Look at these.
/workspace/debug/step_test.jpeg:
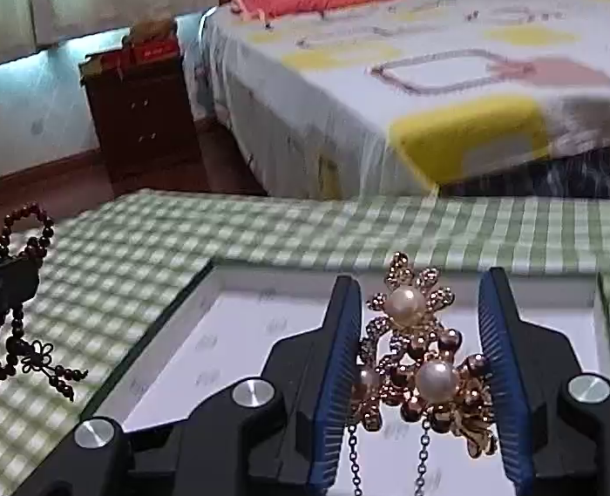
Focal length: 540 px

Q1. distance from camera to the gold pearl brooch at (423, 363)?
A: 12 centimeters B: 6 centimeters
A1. A

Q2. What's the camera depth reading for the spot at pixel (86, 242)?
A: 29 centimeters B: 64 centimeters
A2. B

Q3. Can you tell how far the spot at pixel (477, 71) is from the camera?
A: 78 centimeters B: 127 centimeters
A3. A

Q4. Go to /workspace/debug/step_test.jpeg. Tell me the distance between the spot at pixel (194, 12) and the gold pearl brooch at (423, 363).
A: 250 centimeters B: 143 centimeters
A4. A

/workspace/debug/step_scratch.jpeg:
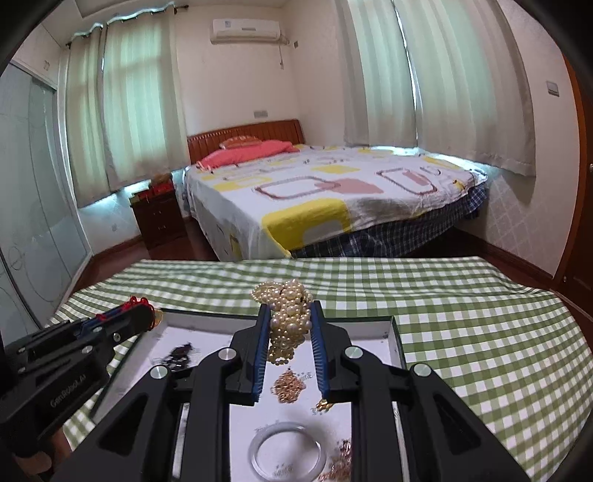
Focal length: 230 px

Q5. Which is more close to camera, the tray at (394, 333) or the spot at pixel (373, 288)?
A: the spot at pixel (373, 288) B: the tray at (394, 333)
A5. B

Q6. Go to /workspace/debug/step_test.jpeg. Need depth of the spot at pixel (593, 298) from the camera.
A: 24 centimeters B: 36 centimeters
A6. B

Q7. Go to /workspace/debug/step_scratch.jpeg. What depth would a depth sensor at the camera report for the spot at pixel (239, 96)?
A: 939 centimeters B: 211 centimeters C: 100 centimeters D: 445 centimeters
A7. B

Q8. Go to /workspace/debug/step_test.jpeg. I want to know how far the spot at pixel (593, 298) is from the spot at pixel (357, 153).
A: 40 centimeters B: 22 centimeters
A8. A

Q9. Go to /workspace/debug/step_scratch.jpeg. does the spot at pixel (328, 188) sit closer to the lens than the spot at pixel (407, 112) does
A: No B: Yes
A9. B

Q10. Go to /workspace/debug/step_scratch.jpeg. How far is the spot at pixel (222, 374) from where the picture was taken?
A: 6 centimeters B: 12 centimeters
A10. A

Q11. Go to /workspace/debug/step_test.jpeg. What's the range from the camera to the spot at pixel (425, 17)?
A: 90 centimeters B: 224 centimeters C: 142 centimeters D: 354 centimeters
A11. C

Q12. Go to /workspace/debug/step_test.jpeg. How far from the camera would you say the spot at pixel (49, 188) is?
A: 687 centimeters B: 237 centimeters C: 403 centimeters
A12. B

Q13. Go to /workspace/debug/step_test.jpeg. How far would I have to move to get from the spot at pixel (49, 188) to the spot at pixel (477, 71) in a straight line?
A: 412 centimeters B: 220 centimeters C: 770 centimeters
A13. B

